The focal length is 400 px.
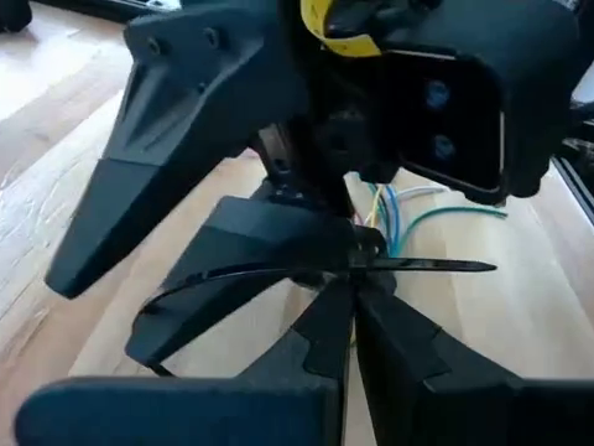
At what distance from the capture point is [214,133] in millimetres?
104

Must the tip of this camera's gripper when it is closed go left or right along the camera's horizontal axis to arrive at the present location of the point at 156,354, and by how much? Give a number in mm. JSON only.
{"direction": "left", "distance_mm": 52}

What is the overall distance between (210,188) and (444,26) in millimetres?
190

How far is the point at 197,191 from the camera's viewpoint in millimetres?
261

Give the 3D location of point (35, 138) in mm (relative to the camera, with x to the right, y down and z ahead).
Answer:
(-174, -56, 270)

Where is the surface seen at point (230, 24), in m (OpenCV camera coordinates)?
(-0.016, -0.050, 0.101)

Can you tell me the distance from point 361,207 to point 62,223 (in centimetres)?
18.4

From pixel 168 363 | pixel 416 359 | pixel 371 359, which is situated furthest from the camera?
pixel 168 363

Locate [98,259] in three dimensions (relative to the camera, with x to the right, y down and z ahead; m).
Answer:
(-0.046, 0.009, 0.095)

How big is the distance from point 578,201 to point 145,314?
0.37m

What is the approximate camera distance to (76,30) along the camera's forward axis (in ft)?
1.35

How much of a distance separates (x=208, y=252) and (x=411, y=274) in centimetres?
14.7

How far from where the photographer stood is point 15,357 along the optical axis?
16.5 centimetres

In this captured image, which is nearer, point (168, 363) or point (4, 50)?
point (168, 363)

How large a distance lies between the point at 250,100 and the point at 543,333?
0.22m

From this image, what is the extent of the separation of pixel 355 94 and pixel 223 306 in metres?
0.08

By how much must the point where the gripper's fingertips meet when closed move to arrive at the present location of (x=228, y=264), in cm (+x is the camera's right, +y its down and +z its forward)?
(-3.6, -0.7, 1.7)

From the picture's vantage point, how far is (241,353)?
0.18 m

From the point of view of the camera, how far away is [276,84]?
4.20 inches

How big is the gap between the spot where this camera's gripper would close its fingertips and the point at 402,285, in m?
0.13

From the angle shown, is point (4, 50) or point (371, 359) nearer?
point (371, 359)

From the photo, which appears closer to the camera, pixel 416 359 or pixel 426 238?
pixel 416 359

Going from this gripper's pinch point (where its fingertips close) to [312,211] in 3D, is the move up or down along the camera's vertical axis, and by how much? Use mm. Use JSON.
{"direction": "up", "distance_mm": 24}

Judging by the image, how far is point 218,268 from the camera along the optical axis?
0.13 metres

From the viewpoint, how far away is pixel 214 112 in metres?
0.10

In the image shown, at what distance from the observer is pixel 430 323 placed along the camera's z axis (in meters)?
0.08

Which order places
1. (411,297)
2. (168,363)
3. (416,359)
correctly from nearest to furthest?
(416,359) → (168,363) → (411,297)
